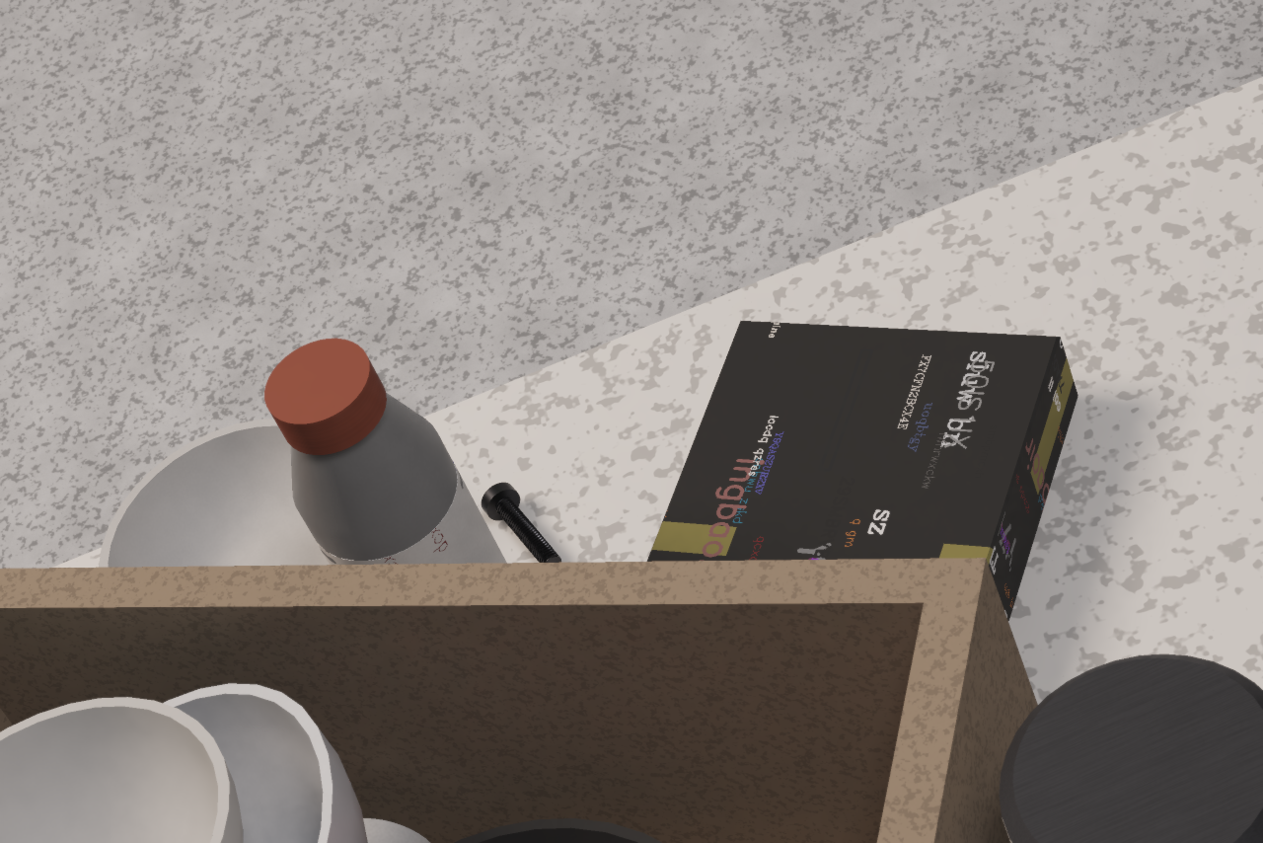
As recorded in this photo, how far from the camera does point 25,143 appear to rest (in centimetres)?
245.8

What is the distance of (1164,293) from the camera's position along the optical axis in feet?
3.160

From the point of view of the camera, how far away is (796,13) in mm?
2291

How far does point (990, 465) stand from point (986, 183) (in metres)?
1.241

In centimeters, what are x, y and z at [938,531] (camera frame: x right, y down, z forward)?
(8.5, 3.0, 89.3)

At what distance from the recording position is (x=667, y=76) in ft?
7.507

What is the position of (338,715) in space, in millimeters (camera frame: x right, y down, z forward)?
(-77, 77, 856)

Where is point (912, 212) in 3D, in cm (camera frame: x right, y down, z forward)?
(18.4, -13.7, 212.8)

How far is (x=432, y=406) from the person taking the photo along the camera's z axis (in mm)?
2145

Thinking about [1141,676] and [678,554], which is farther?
[678,554]

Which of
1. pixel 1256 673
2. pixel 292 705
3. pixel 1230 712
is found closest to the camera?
pixel 1230 712

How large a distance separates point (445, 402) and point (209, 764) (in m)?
1.335

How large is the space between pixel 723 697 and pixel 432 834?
0.124 meters

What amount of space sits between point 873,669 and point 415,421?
0.164 metres

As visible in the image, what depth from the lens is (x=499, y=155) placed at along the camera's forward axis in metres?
2.287

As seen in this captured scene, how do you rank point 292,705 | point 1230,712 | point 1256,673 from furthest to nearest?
1. point 1256,673
2. point 292,705
3. point 1230,712

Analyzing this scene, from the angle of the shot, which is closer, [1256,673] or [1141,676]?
[1141,676]

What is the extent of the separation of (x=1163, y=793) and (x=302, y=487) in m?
0.277

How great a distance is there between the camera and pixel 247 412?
7.199 ft

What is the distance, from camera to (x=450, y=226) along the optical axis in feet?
7.395

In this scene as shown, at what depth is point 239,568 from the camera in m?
0.834

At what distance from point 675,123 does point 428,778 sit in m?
1.417

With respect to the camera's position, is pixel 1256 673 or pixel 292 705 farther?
pixel 1256 673
